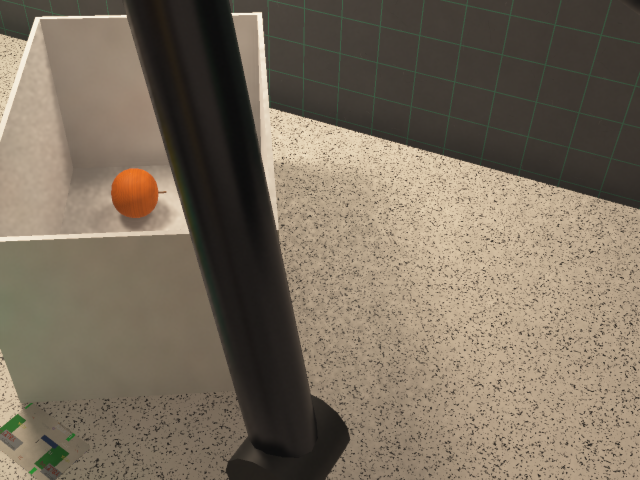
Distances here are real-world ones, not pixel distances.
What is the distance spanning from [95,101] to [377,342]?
46.4cm

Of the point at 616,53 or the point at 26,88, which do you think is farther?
the point at 616,53

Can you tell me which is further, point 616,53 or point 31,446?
point 616,53

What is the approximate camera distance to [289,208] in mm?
1053

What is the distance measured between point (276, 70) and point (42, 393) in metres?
0.59

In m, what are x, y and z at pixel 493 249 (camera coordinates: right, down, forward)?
(0.211, 0.012, 1.007)

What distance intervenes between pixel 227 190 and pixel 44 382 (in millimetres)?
480

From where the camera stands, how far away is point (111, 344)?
2.552ft

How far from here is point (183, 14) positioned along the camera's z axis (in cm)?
35.9

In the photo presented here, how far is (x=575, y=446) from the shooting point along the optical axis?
2.645 ft

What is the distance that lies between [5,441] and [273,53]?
0.65 m

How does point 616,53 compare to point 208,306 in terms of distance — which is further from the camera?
point 616,53

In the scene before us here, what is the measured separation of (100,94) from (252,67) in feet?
0.63

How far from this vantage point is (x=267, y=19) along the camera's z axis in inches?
45.51

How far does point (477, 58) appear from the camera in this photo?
3.483 ft

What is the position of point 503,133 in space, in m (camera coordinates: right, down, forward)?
(0.248, -0.144, 1.117)

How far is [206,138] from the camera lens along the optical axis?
396 mm

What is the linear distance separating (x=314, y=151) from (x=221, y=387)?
418 mm

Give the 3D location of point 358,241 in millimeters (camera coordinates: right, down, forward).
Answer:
(47, 2, 1012)

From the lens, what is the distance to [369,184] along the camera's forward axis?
1.09m

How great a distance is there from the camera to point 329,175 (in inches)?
43.47

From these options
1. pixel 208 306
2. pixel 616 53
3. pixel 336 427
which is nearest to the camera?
pixel 336 427

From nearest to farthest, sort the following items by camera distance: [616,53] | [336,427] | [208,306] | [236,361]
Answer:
[236,361] < [336,427] < [208,306] < [616,53]
